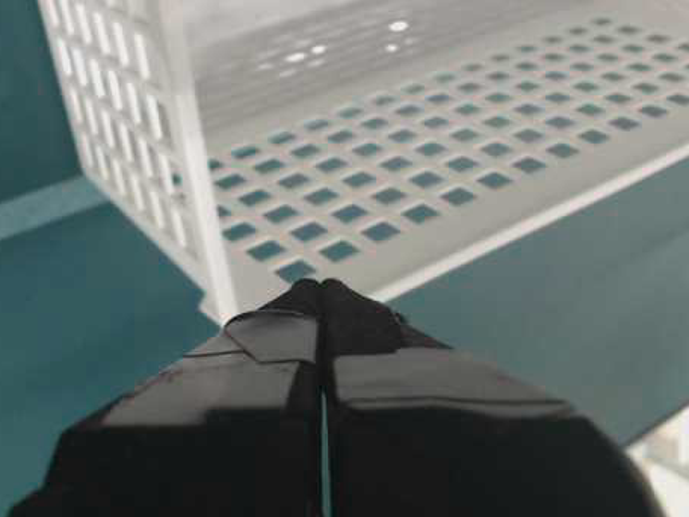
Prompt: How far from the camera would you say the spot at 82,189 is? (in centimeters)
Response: Roughly 33.7 centimeters from the viewpoint.

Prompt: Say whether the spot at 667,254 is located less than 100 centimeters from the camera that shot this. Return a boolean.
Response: true

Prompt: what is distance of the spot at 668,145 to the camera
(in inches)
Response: 12.9 inches from the camera.

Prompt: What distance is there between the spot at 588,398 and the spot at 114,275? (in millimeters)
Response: Roughly 319 millimeters.

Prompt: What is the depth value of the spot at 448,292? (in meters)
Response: 0.465 meters or so.

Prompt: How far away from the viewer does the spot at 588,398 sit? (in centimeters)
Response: The depth is 56.5 centimeters.

